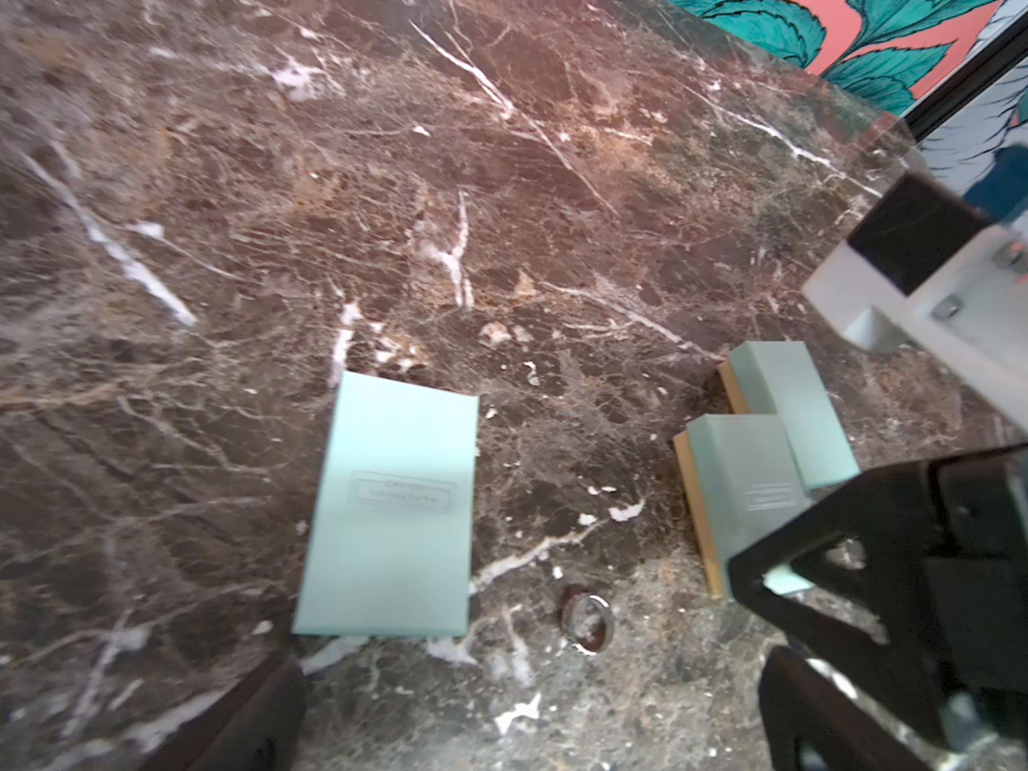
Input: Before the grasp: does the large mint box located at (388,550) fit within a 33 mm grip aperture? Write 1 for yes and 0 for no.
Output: 0
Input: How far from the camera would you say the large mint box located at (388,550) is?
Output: Depth: 151 mm.
